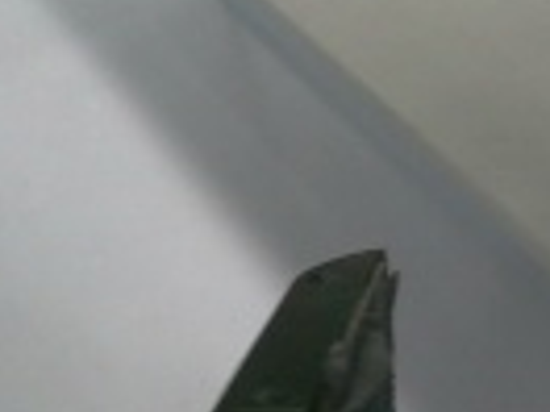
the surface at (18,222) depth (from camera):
24 centimeters
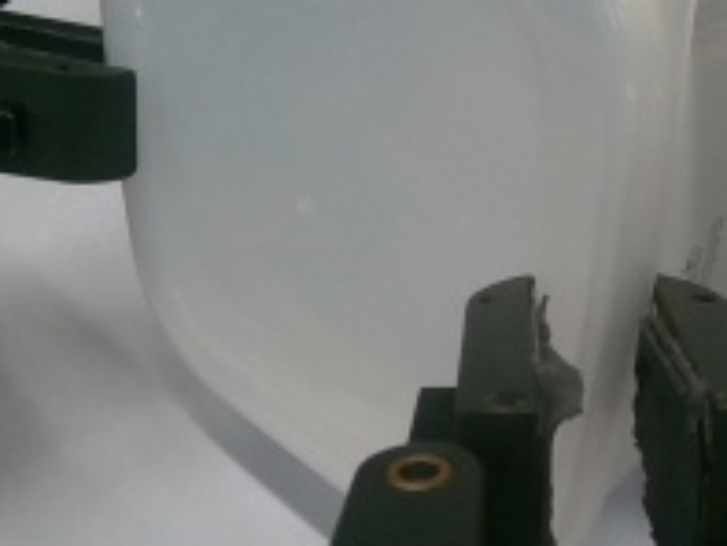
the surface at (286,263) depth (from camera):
17 centimeters
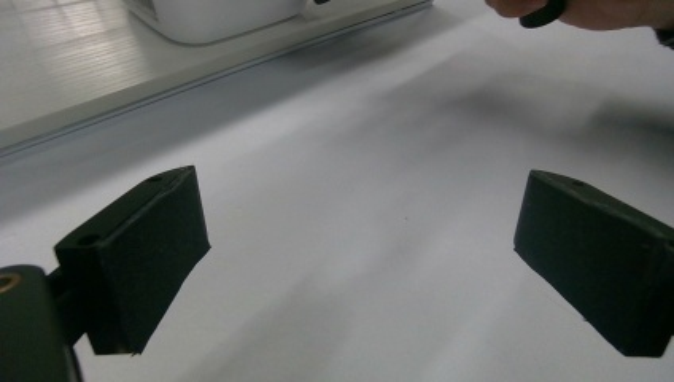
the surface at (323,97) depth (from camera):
23 centimeters
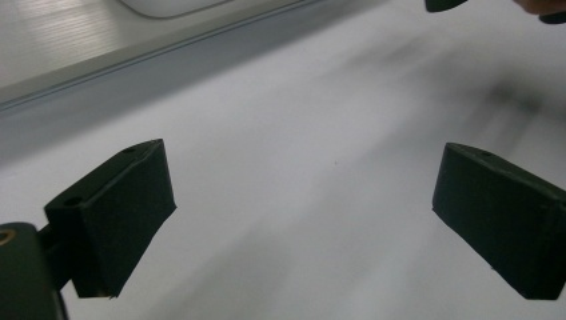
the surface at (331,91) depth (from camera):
22 centimeters
